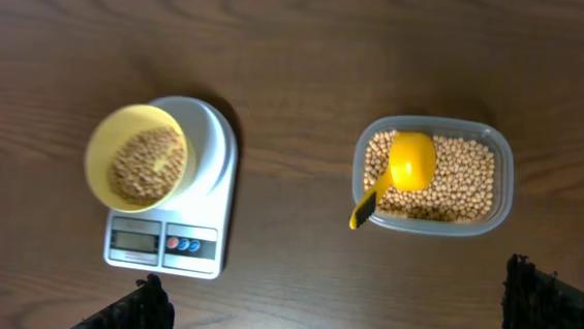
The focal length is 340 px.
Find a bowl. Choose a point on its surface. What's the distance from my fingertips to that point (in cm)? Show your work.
Where the fingertips would meet: pixel (326, 305), depth ≈ 9.5 cm
Bowl: pixel (136, 118), depth ≈ 38.7 cm
Forward = object depth - fingertip depth = 38.7 - 9.5 = 29.2 cm
Right of the fingertips ≈ -22.1 cm
Down from the fingertips ≈ -10.9 cm
Total distance = √(forward² + right² + down²) = √(29.2² + (-22.1)² + (-10.9)²) = 38.2 cm
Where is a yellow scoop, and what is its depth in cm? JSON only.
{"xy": [411, 158], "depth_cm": 33.3}
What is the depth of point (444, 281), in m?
0.394
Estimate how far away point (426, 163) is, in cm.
34.0
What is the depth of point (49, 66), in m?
0.489
